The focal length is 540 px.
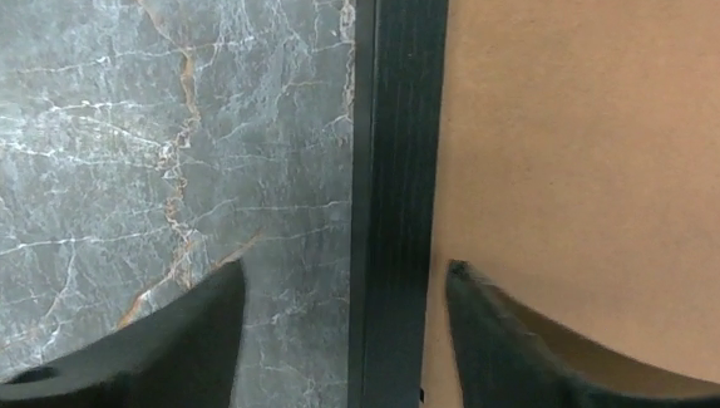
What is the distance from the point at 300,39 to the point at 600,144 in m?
0.090

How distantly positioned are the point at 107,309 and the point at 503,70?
0.136 meters

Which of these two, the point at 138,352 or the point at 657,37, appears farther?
the point at 657,37

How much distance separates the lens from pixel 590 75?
0.150m

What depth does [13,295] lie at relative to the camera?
158 mm

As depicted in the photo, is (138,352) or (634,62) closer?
(138,352)

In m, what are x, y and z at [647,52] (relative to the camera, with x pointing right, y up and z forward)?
(0.079, 0.042, 0.150)

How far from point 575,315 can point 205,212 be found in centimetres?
12.0

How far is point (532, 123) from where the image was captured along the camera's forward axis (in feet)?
0.496

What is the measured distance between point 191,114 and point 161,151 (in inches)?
0.54

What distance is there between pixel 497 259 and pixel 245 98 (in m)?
0.087

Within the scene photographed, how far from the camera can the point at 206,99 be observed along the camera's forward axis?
5.96 inches

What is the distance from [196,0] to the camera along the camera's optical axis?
0.144m

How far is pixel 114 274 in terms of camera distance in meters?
0.161

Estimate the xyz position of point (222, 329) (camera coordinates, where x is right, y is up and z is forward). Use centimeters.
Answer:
(-3.0, -2.8, 11.8)

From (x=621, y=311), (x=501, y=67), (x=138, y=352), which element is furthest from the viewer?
(x=621, y=311)

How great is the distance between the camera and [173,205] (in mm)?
159

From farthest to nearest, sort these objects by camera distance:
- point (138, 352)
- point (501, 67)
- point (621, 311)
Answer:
point (621, 311) > point (501, 67) > point (138, 352)

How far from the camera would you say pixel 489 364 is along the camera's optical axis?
0.330 feet

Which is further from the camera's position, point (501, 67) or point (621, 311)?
point (621, 311)

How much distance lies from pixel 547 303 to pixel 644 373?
0.320 feet

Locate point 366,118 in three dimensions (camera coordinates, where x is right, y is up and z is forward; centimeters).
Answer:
(0.2, 2.2, 14.0)

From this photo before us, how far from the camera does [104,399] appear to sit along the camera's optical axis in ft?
0.204
